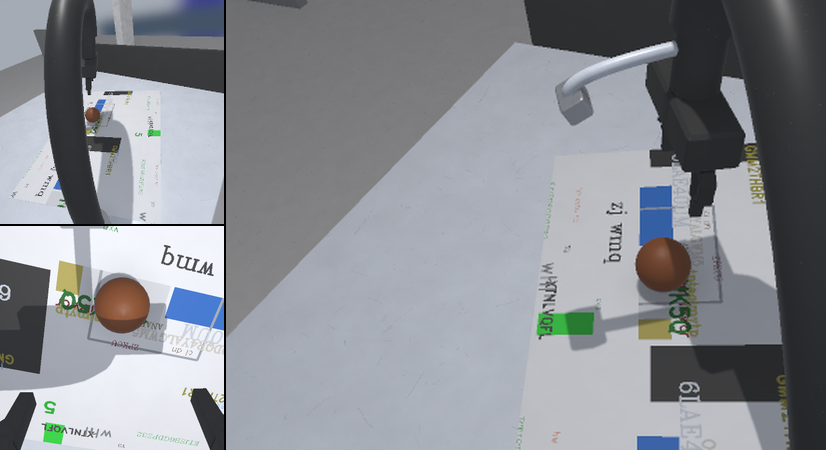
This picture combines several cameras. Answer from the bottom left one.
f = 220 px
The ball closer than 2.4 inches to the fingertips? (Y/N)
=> N.
